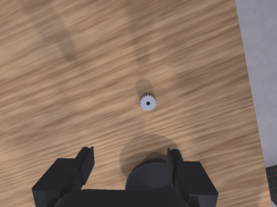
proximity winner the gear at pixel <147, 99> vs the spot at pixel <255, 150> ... the gear at pixel <147, 99>
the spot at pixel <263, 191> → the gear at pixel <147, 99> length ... 12.5 in
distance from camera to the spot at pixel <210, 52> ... 9.0 in
